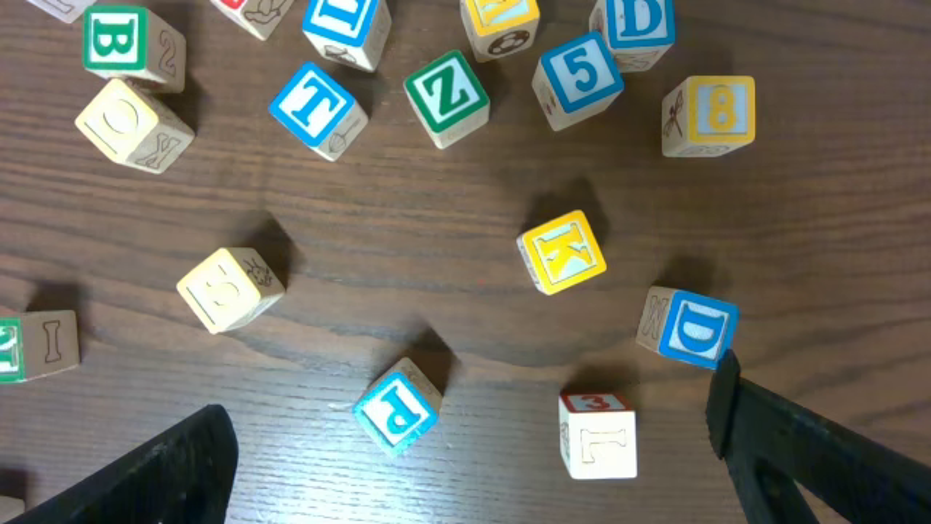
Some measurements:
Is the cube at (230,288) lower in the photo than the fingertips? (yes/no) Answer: No.
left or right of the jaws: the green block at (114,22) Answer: Left.
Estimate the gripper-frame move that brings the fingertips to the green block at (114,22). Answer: Left: 0.162 m, up: 0.081 m, forward: 0.170 m.
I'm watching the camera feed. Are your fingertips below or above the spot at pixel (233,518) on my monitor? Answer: Above.
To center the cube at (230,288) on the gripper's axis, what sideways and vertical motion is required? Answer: Left: 0.106 m, down: 0.031 m.
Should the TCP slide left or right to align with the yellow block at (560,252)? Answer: Right.
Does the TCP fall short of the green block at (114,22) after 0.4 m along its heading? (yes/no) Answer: No.
